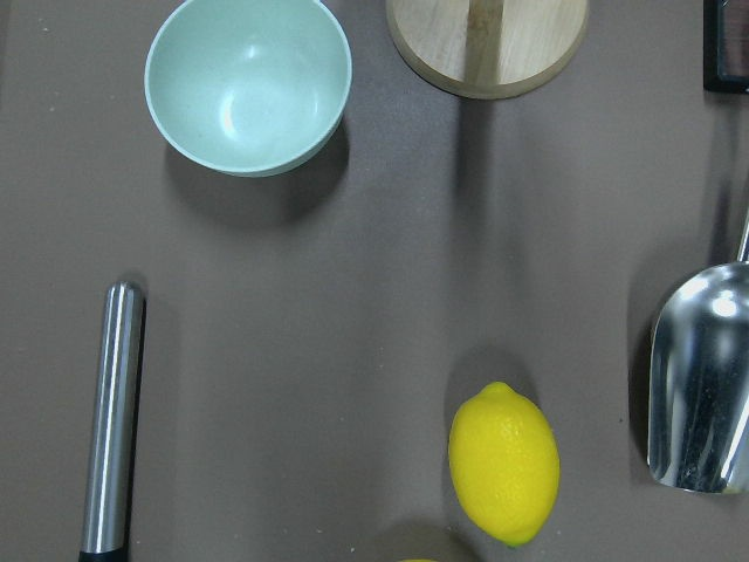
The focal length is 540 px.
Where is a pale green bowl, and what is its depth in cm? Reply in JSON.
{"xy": [248, 76], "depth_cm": 40.2}
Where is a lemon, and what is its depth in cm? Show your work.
Pixel: (503, 456)
Edges: (481, 393), (529, 538)
Span in pixels = √((529 - 481)² + (538 - 393)²) = 153 px
Actual span ≈ 8.4 cm
Distance = focal length × actual span / span in pixels = 540 × 8.4 / 153 = 29.6 cm
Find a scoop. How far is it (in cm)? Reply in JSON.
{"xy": [698, 450], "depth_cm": 35.0}
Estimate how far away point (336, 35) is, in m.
0.36
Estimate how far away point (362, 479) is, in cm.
36.2
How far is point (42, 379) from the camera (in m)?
0.38
